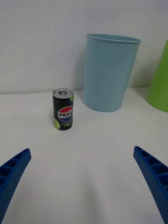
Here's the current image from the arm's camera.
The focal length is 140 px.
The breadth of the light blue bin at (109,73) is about 145 millimetres.
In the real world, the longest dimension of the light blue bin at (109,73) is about 265 millimetres.
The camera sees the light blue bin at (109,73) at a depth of 395 millimetres.
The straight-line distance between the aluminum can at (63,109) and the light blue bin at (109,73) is 170 millimetres.
